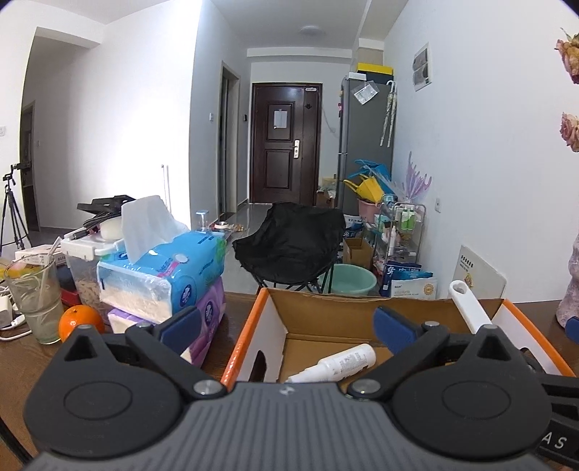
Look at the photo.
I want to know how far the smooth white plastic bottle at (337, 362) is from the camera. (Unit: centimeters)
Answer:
around 25.0 centimeters
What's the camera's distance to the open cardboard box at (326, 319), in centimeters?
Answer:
around 31.2 centimeters
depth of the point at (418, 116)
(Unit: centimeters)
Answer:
around 183.9 centimeters
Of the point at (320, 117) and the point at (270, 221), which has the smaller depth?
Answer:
the point at (270, 221)
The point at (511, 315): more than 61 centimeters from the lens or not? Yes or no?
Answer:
no
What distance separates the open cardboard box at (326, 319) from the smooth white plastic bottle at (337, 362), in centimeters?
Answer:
around 6.8 centimeters
